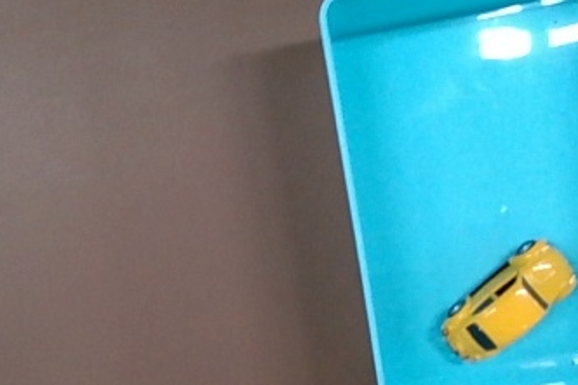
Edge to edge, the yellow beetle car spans 49 millimeters.
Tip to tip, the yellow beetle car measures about 107 millimeters.
